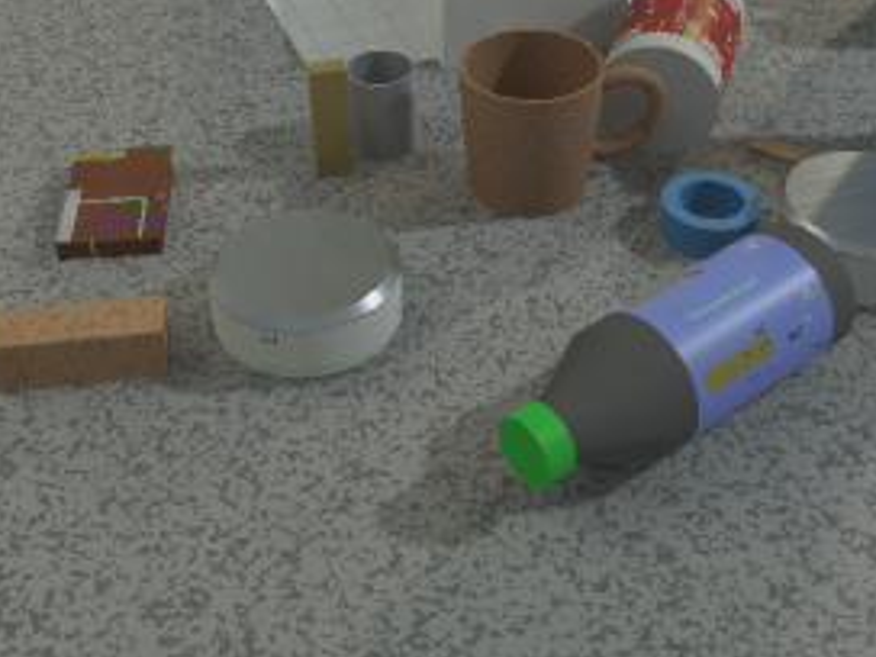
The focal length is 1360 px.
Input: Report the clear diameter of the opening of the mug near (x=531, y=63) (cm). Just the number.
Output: 7
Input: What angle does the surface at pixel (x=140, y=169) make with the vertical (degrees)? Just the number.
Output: 90
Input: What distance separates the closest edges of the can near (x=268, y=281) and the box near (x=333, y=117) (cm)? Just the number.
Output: 7
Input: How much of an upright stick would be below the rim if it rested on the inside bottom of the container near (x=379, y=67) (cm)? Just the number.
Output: 4
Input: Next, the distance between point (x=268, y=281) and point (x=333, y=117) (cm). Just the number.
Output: 13
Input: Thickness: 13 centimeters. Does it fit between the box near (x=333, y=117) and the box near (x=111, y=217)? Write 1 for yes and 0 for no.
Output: 0
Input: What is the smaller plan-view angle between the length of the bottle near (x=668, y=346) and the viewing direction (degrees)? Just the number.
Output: 53
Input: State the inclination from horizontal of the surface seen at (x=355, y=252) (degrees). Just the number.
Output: 0
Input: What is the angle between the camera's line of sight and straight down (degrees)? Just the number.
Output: 48
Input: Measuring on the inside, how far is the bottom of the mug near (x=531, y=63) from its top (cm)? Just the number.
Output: 7
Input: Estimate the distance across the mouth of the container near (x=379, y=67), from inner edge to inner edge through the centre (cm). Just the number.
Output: 3
